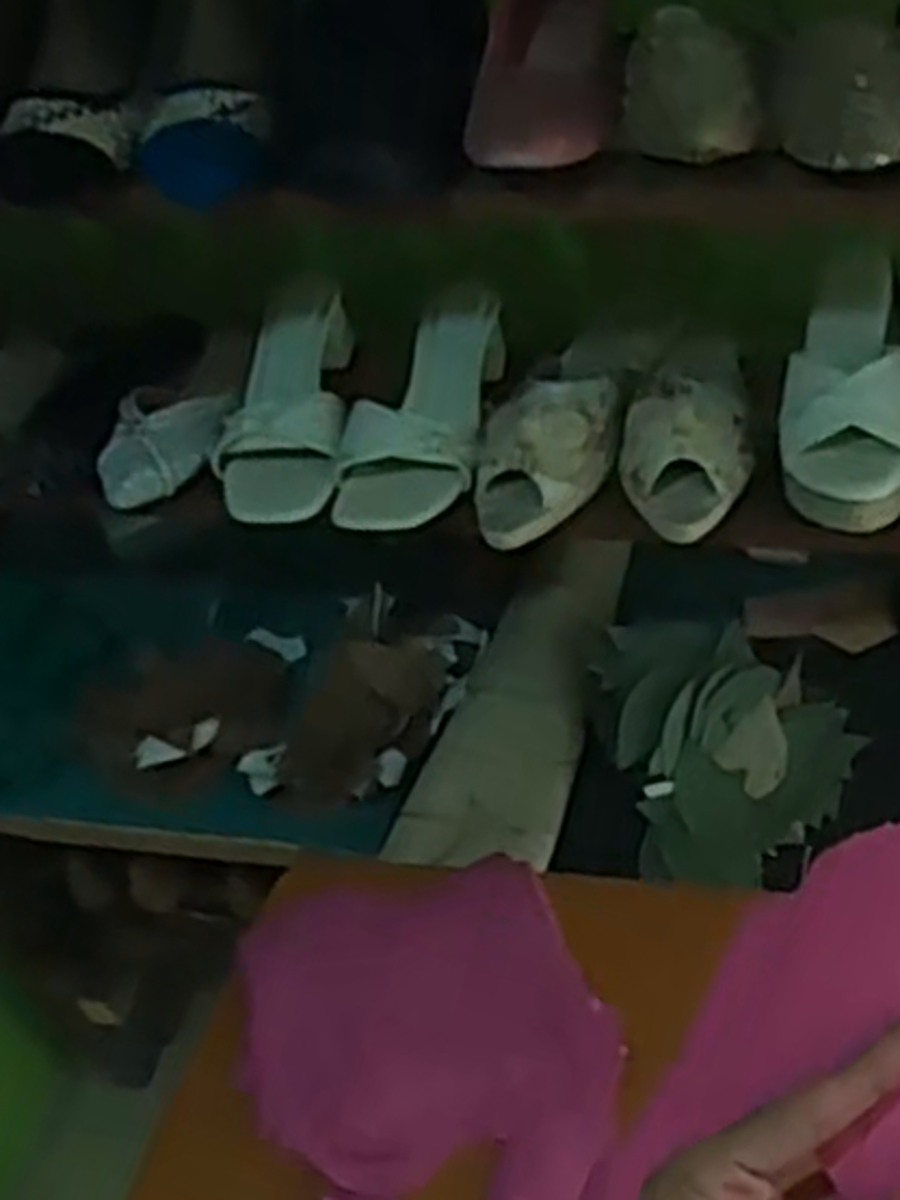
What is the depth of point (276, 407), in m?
1.007
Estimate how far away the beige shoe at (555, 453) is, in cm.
97.6
